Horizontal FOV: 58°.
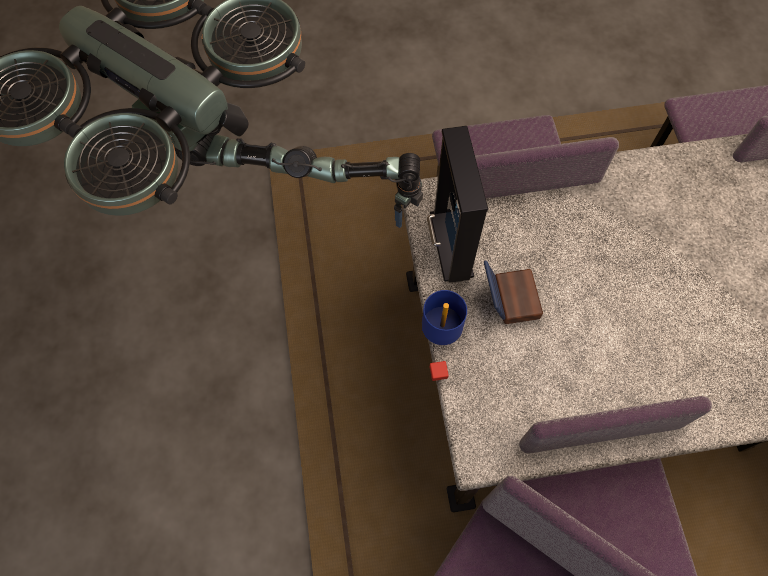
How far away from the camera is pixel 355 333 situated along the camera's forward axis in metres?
2.947

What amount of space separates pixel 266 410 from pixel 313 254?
28.40 inches

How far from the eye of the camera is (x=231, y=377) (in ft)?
9.495

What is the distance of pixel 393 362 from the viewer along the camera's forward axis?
289.4 centimetres

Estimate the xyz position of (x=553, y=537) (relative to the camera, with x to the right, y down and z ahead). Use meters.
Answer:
(0.453, 0.666, 1.854)

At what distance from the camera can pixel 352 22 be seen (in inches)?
144.93

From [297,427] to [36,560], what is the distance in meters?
1.080

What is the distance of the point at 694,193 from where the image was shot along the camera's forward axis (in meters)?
2.367

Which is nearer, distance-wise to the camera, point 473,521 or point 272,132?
point 473,521

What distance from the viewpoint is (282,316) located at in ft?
9.853

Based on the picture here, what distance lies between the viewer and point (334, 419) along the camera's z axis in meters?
2.798

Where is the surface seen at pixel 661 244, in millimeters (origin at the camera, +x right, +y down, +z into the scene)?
(915, -143, 2289)

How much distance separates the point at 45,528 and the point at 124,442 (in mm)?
414

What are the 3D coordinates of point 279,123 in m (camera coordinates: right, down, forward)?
(-0.515, -0.810, 3.419)

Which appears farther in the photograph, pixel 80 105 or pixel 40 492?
pixel 40 492

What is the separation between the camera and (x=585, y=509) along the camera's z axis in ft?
7.156

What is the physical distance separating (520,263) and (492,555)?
3.009ft

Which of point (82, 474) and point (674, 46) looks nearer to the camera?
point (82, 474)

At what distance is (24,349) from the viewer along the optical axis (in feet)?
9.683

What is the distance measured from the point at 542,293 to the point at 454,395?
0.445m

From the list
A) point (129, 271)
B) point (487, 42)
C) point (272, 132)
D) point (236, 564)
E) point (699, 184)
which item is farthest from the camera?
point (487, 42)

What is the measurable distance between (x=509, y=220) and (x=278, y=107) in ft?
5.311

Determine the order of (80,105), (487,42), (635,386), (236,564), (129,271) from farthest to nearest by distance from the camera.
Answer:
(487,42)
(129,271)
(236,564)
(635,386)
(80,105)
